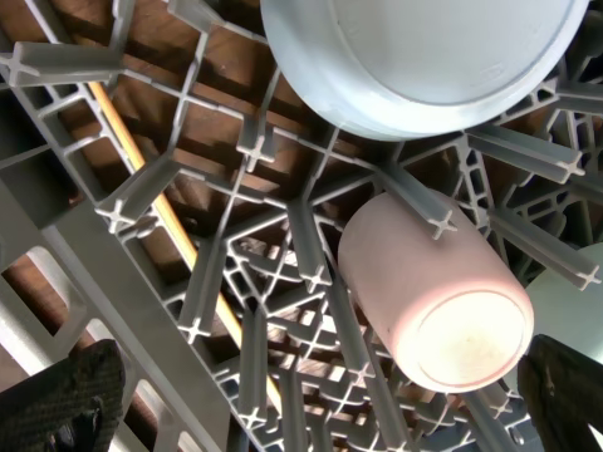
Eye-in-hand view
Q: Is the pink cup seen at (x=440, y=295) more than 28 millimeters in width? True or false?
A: true
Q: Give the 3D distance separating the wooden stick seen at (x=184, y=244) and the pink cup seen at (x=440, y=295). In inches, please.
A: 5.6 inches
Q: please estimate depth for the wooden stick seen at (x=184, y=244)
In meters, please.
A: 0.226 meters
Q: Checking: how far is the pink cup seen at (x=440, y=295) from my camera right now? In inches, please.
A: 5.9 inches
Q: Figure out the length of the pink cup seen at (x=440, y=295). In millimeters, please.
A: 99 millimeters
